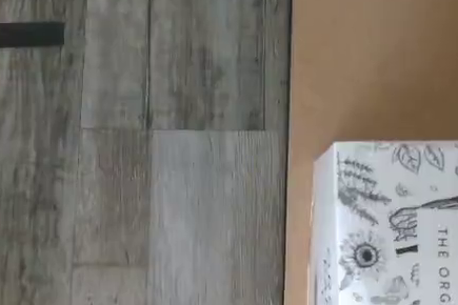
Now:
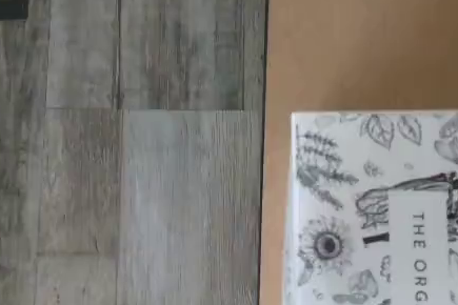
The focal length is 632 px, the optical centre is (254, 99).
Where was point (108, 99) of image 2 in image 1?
[139, 120]
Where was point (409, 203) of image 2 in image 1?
[434, 220]
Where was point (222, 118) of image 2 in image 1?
[245, 138]
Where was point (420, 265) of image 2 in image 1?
[444, 272]
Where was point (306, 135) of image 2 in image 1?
[346, 161]
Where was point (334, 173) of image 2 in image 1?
[370, 193]
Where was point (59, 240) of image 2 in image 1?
[92, 251]
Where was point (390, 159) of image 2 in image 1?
[417, 182]
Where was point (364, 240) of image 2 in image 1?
[397, 251]
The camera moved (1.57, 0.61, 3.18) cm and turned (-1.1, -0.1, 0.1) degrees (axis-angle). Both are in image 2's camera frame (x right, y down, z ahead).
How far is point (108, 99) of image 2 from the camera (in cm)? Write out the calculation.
Same point in image 1: (139, 120)
Lens distortion: small
With the camera's turn undone = (139, 120) rotated by (1.1, 0.1, -0.1) degrees = (140, 108)
Parallax in x = 140 - 108 = 32 px
Pixels from centre = 140 - 254 = -114 px
Depth = (focal length · move right - pixels from centre · move ahead) / parallax = (632 · 1.57 - (-114) · 3.18) / 32 = (992.24 - (-362.52)) / 32 = 1354.76 / 32 = 42.3 cm
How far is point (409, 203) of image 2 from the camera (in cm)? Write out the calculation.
Same point in image 1: (434, 220)
Lens distortion: small
With the camera's turn undone = (434, 220) rotated by (1.1, 0.1, -0.1) degrees = (435, 207)
Parallax in x = 435 - 409 = 26 px
Pixels from centre = 435 - 254 = 181 px
Depth = (focal length · move right - pixels from centre · move ahead) / parallax = (632 · 1.57 - 181 · 3.18) / 26 = (992.24 - 575.58) / 26 = 416.66 / 26 = 16.0 cm
